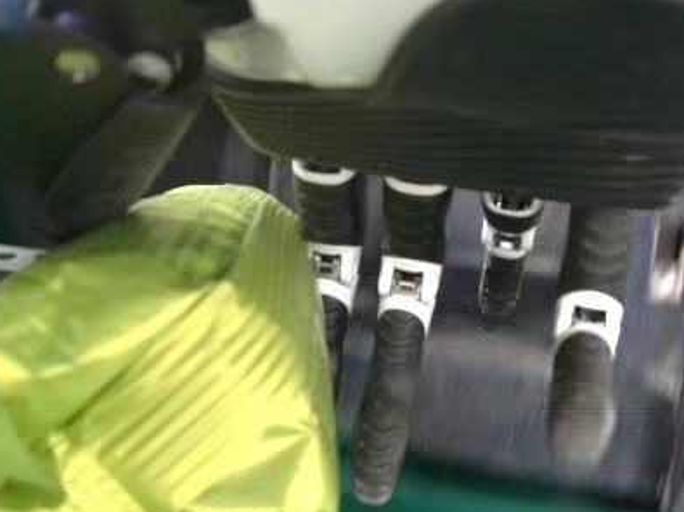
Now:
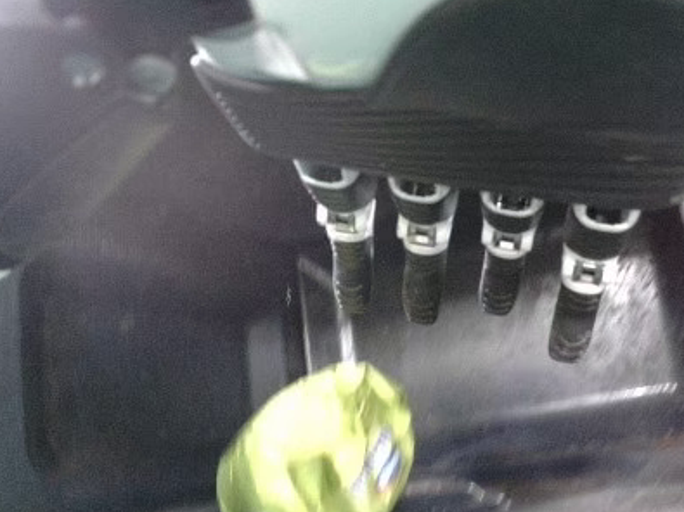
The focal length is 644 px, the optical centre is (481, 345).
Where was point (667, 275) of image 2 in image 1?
hidden
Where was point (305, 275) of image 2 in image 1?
hidden
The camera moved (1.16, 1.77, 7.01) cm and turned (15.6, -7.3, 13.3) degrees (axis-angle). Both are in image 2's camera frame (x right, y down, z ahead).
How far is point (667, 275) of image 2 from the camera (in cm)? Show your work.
In image 1: hidden, so can't triangulate
Depth ≈ 41.8 cm
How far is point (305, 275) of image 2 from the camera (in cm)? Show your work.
In image 1: hidden, so can't triangulate
Depth ≈ 49.6 cm
